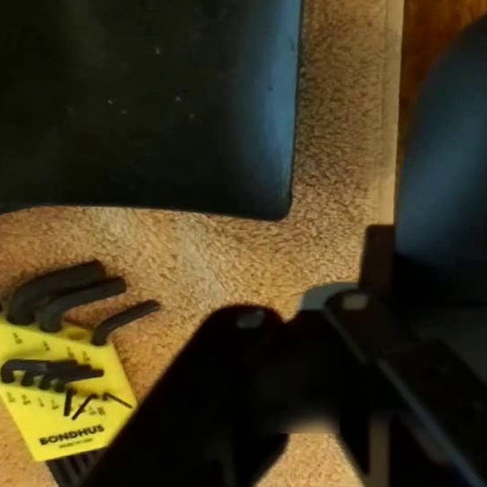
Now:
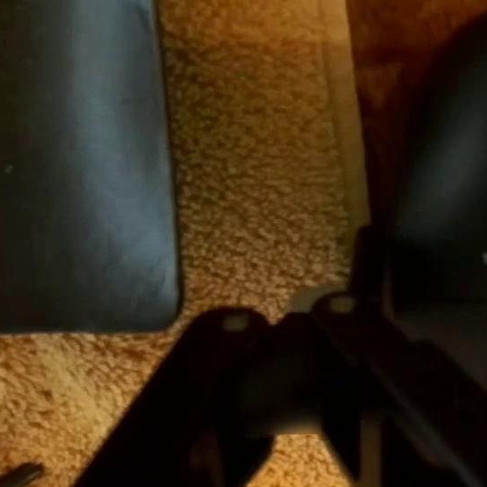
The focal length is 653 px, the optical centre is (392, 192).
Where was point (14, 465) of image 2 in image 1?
[143, 300]
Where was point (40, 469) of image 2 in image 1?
[158, 305]
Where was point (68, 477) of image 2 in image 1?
[175, 313]
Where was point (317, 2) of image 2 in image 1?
[383, 39]
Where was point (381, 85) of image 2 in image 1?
[414, 93]
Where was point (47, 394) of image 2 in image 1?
[174, 257]
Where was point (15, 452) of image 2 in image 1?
[145, 291]
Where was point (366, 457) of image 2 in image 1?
on the gripper
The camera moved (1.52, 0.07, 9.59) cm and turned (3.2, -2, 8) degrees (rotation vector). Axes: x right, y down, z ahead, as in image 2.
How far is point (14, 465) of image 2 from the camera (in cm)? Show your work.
Match in image 1: (143, 300)
Lens distortion: small
With the camera's turn undone = (143, 300) rotated by (-3.2, 2, -8) degrees = (186, 368)
Disparity in x = 186 − 14 = 172 px
Pixels from centre = 186 − 392 = -206 px
Depth = (focal length × move right − pixels from centre × move ahead) ÷ disparity = (653 × 1.52 − (-206) × 9.59) ÷ 172 = (992.56 − (-1975.54)) ÷ 172 = 2968.1 ÷ 172 = 17.3 cm
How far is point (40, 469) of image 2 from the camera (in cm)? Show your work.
Match in image 1: (158, 305)
Lens distortion: small
With the camera's turn undone = (158, 305) rotated by (-3.2, 2, -8) degrees = (201, 371)
Disparity in x = 201 − 40 = 161 px
Pixels from centre = 201 − 392 = -191 px
Depth = (focal length × move right − pixels from centre × move ahead) ÷ disparity = (653 × 1.52 − (-191) × 9.59) ÷ 161 = (992.56 − (-1831.69)) ÷ 161 = 2824.25 ÷ 161 = 17.5 cm
